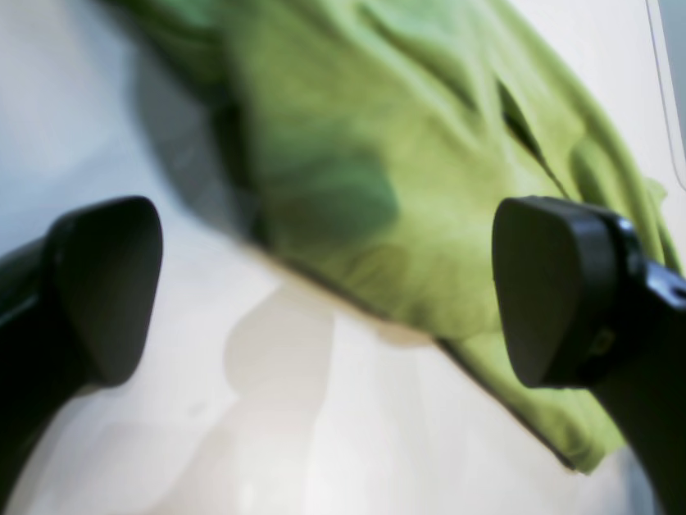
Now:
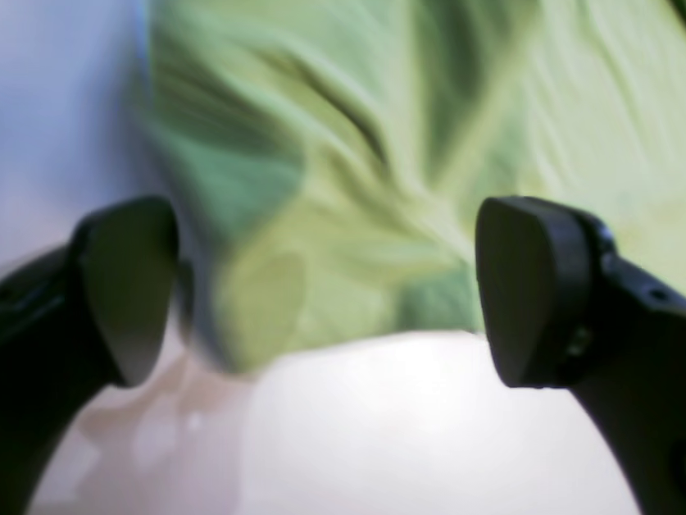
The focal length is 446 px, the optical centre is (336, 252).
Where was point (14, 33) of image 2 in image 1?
out of view
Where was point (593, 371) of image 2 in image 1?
on the gripper
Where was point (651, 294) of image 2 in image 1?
on the gripper
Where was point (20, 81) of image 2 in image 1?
out of view
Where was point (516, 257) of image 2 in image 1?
on the gripper
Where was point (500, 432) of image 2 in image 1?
out of view
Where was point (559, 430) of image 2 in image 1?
out of view
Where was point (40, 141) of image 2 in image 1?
out of view
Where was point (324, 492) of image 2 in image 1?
out of view
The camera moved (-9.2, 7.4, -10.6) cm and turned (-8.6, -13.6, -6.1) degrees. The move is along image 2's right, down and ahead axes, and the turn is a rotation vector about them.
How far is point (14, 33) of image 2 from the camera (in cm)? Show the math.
Same point in image 1: out of view, so can't triangulate
Estimated depth ≈ 13.6 cm
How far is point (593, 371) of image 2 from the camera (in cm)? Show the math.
Same point in image 1: it moves with the camera, so can't triangulate
Estimated depth ≈ 7.3 cm
